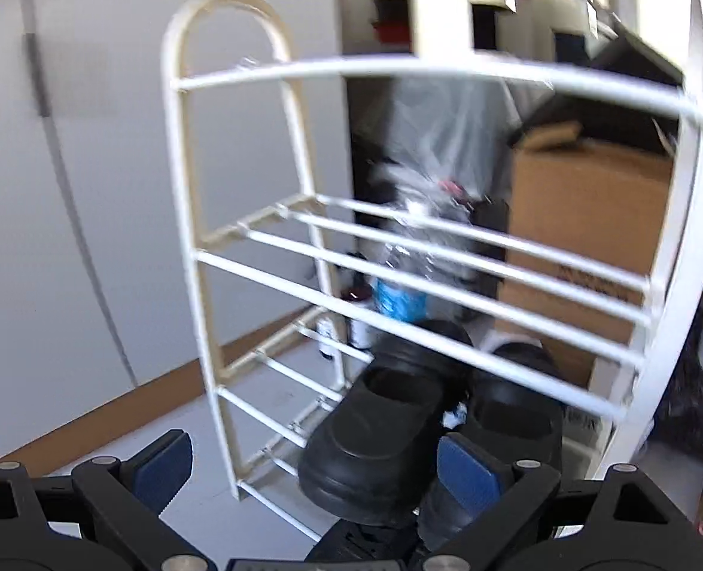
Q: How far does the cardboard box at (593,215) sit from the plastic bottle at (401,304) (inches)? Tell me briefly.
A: I get 14.8 inches.
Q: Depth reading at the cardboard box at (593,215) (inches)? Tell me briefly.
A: About 21.8 inches.
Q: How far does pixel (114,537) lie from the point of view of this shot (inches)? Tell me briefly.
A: I'd estimate 2.3 inches.
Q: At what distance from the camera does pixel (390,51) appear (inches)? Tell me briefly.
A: The camera is 41.8 inches from pixel (390,51).
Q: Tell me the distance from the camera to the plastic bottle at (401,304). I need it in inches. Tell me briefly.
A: 31.5 inches from the camera.
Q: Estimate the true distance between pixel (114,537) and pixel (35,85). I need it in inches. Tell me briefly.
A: Close to 23.0 inches.
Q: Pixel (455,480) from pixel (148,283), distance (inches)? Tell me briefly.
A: Just about 24.1 inches.
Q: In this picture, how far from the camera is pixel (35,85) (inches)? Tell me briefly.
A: That's 16.3 inches.
